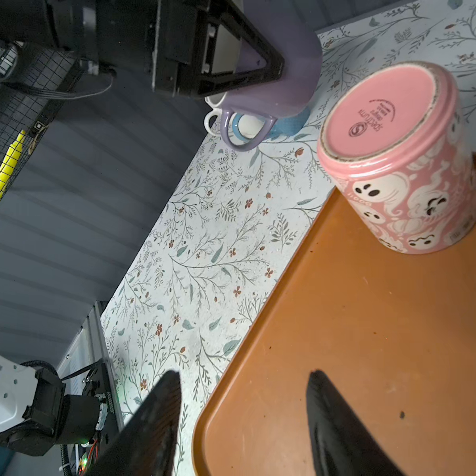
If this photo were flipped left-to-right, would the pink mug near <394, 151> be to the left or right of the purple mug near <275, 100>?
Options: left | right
left
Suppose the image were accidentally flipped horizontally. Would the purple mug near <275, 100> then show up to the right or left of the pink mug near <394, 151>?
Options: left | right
right
